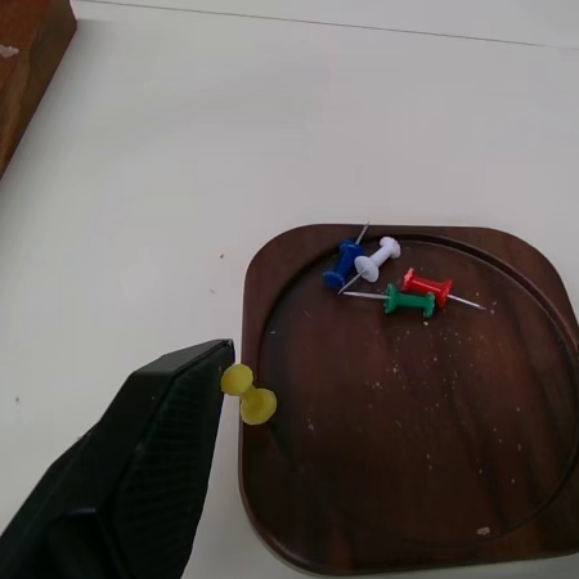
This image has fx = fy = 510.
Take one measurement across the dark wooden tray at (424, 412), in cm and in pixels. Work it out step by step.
Actual size ≈ 9.7 cm
Edges: (410, 226), (437, 565)
Size in the image = sqrt((437 - 410)^2 + (565 - 226)^2) = 340 px
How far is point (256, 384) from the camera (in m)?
0.128
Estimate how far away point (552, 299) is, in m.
0.158
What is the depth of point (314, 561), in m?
0.107
